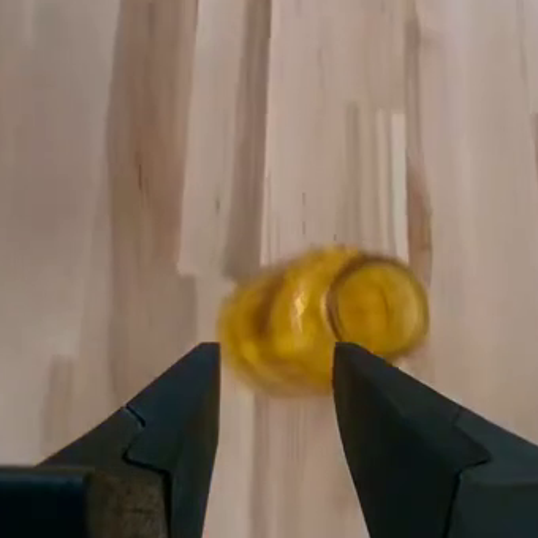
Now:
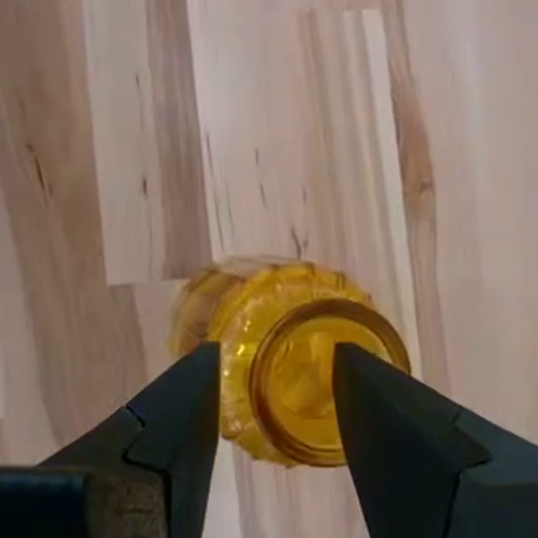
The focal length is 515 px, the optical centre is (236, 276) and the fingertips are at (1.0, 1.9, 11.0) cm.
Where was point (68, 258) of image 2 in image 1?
[150, 247]
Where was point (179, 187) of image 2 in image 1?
[244, 210]
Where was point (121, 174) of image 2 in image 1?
[201, 191]
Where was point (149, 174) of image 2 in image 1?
[222, 196]
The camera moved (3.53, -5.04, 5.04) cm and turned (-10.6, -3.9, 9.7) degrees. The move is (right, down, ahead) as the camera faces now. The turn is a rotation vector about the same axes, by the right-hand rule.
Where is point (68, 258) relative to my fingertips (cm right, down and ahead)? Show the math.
Same point in image 1: (150, 247)
Lens distortion: small
With the camera's turn undone = (150, 247) rotated by (10.6, 3.9, -9.7) degrees = (172, 163)
Disparity in x = 172 - 68 = 104 px
Pixels from centre = 172 - 236 = -64 px
Depth = (focal length * move right - pixels from centre * move ahead) / disparity = (515 * 3.53 - (-64) * 5.04) / 104 = (1817.95 - (-322.56)) / 104 = 2140.51 / 104 = 20.6 cm
Right of the camera = (x - centre x) * depth / focal length = (68 - 236) * 20.6 / 515 = -6.7 cm
Down from the camera = (y - centre y) * depth / focal length = (258 - 276) * 20.6 / 515 = -0.7 cm
From the fingertips = (right, down, depth) - fingertips = (-6.7, -0.7, 20.6) - (1.0, 1.9, 11.0) = (-7.7, -2.6, 9.6) cm
Between the fingers? no
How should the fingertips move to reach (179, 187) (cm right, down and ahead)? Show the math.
Same point in image 1: (244, 210)
Lens distortion: small
With the camera's turn undone = (244, 210) rotated by (10.6, 3.9, -9.7) degrees = (260, 106)
Disparity in x = 260 - 179 = 81 px
Pixels from centre = 260 - 236 = 24 px
Depth = (focal length * move right - pixels from centre * move ahead) / disparity = (515 * 3.53 - 24 * 5.04) / 81 = (1817.95 - 120.96) / 81 = 1696.99 / 81 = 21.0 cm
Right of the camera = (x - centre x) * depth / focal length = (179 - 236) * 21.0 / 515 = -2.3 cm
Down from the camera = (y - centre y) * depth / focal length = (187 - 276) * 21.0 / 515 = -3.6 cm
From the fingertips = (right, down, depth) - fingertips = (-2.3, -3.6, 21.0) - (1.0, 1.9, 11.0) = (-3.3, -5.5, 10.0) cm
Between the fingers? no
